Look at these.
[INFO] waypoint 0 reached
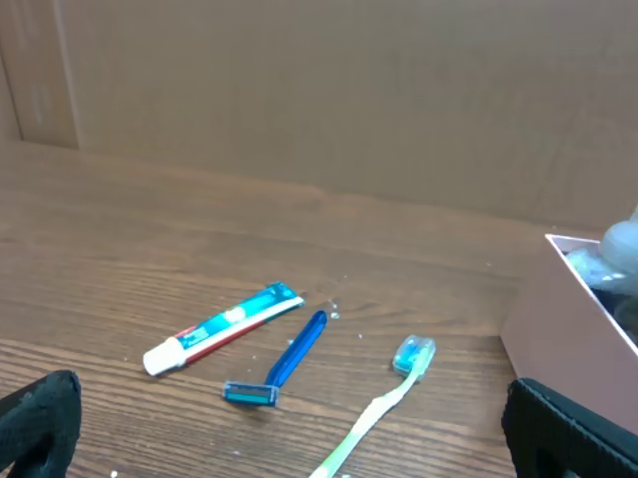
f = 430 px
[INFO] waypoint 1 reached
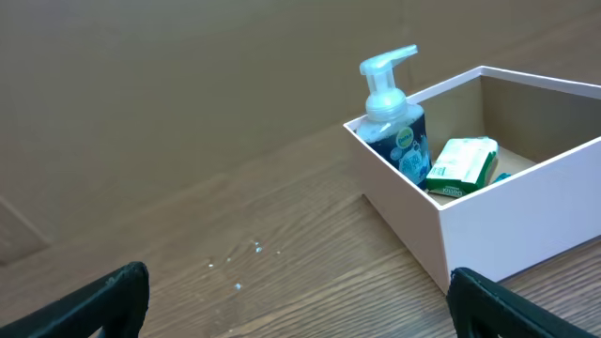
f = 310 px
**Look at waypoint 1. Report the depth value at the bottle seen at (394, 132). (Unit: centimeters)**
31.7

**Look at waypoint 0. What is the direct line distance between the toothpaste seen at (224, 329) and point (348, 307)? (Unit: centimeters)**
12.1

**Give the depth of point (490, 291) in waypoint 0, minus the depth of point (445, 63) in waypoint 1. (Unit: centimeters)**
-19.9

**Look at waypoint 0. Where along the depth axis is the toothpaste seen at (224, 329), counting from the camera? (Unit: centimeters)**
32.2

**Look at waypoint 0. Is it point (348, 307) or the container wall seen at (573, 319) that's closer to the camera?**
container wall seen at (573, 319)

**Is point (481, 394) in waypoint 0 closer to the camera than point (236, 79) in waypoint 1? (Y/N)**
Y

